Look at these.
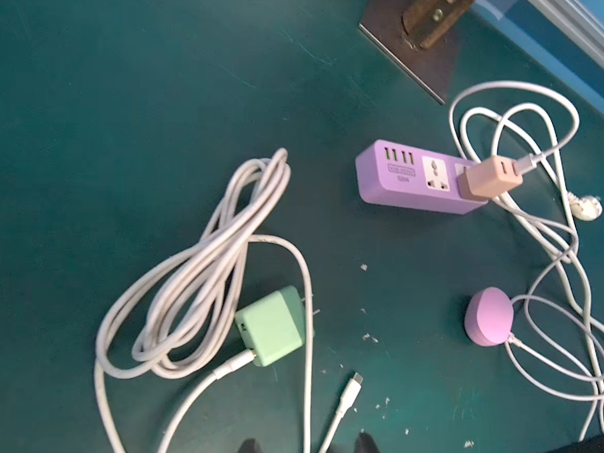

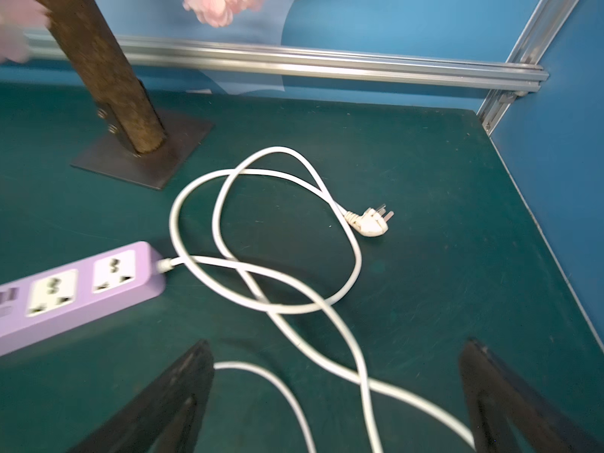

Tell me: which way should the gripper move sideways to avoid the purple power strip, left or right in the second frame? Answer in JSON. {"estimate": "right"}
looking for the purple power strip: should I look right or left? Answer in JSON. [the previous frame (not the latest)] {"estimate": "right"}
